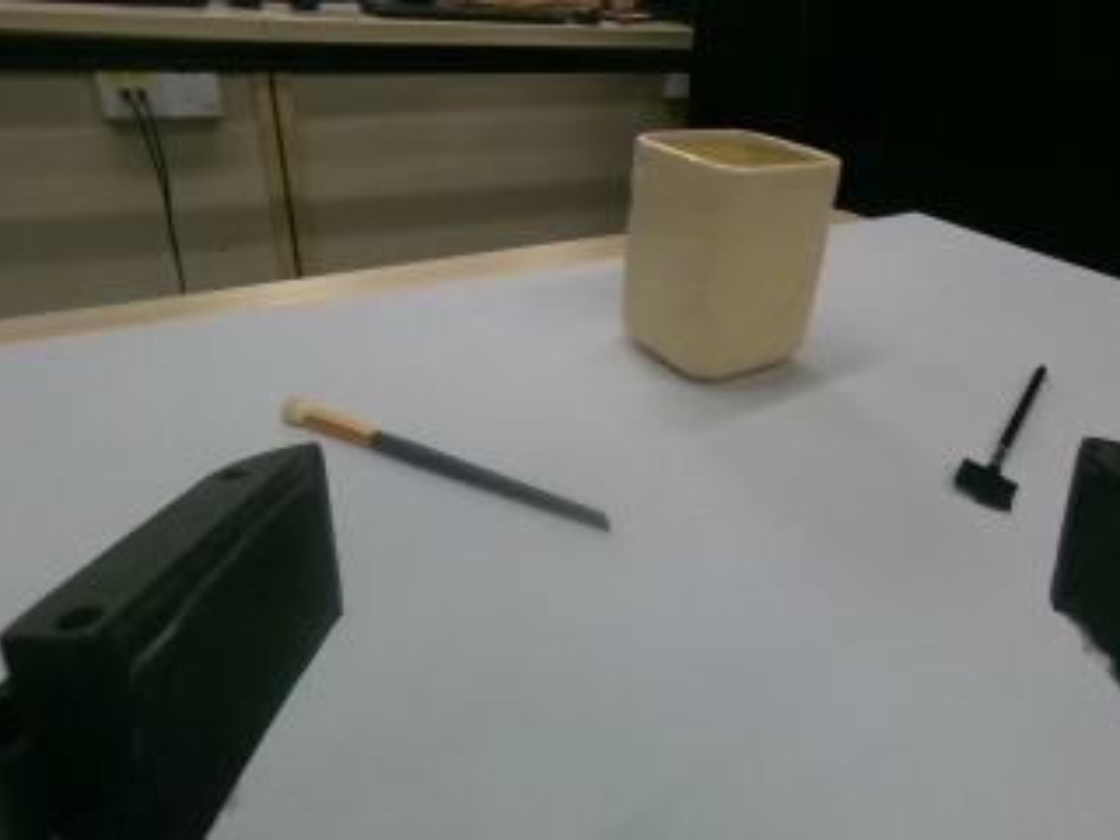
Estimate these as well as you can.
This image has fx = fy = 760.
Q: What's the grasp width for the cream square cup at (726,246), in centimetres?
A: 10.0
